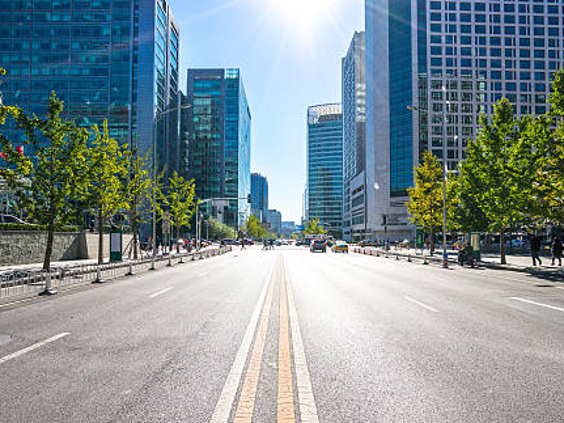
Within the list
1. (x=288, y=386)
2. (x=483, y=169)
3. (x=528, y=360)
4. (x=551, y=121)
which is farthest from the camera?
(x=483, y=169)

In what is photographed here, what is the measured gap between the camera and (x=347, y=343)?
6.79 meters

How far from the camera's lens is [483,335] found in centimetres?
737

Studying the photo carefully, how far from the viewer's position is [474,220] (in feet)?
128

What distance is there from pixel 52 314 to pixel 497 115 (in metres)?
34.5

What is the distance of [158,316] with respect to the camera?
943 cm

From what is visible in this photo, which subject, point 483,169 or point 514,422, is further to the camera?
point 483,169

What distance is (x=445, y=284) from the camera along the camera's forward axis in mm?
16557

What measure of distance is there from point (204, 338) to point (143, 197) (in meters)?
37.3

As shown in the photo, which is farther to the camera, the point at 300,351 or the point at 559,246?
the point at 559,246

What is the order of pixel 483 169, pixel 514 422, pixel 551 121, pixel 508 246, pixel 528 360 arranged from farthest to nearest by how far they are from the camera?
pixel 508 246
pixel 483 169
pixel 551 121
pixel 528 360
pixel 514 422

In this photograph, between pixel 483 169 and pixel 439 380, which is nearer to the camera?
pixel 439 380

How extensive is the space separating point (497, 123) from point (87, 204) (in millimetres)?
30334

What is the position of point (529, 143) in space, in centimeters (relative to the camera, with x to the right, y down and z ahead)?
(1421, -388, 2445)

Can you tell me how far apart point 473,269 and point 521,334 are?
21308 mm

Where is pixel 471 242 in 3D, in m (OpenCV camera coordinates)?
(14.21, 2.38, 31.51)

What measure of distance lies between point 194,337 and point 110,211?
92.0ft

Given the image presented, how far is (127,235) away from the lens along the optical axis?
43.2 m

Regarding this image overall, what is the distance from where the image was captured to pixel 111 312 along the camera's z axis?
10030mm

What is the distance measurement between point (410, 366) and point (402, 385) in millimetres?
851

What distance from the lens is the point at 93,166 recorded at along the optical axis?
2410cm

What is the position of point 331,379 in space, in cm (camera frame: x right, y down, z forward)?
(60, 203, 500)

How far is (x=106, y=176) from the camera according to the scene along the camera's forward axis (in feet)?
96.9
